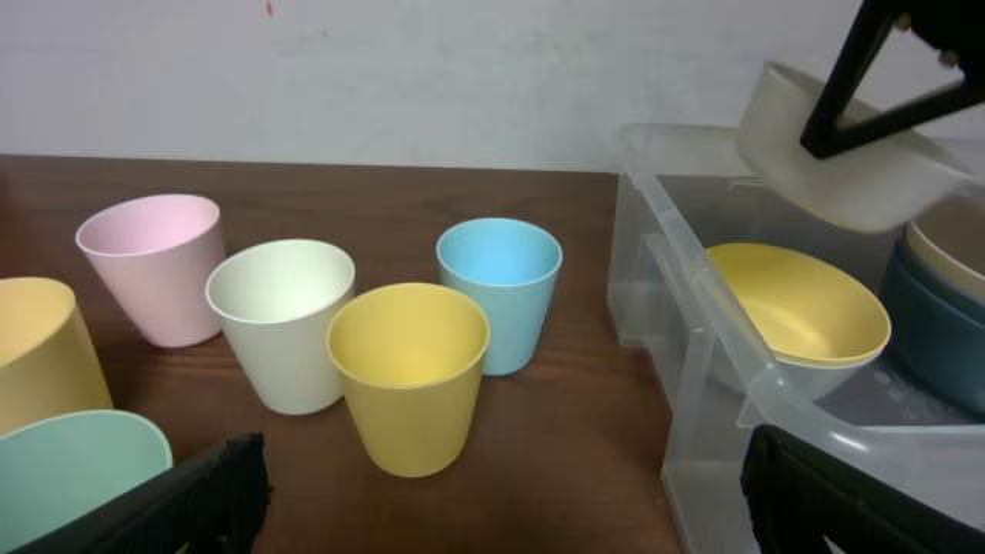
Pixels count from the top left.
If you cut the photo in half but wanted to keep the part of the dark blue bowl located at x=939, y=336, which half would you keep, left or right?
right
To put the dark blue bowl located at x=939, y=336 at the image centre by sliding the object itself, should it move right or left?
left
